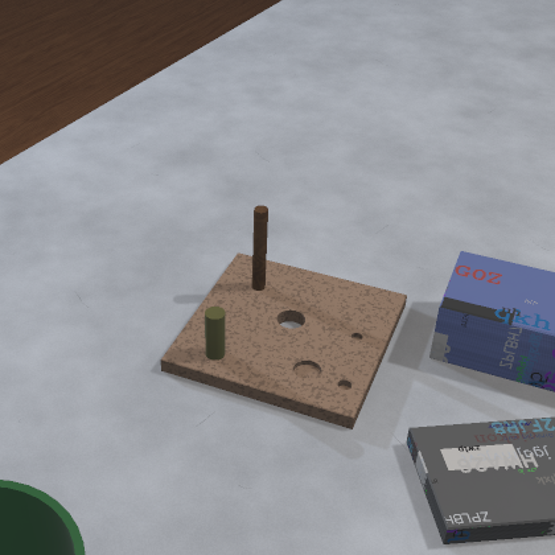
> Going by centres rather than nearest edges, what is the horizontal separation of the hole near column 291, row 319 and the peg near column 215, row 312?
5.1 centimetres
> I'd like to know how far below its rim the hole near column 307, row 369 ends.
0.3 centimetres
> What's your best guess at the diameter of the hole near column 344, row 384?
0.7 centimetres
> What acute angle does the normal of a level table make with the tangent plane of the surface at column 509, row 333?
0°
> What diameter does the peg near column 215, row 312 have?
1.1 centimetres
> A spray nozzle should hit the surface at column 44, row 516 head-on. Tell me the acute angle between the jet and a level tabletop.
0°
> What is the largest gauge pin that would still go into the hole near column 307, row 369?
1.5 centimetres
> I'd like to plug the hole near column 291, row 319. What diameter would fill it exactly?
1.6 centimetres
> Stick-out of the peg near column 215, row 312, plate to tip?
2.8 centimetres
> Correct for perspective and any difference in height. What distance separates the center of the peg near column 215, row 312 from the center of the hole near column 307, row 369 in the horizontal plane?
5.0 centimetres
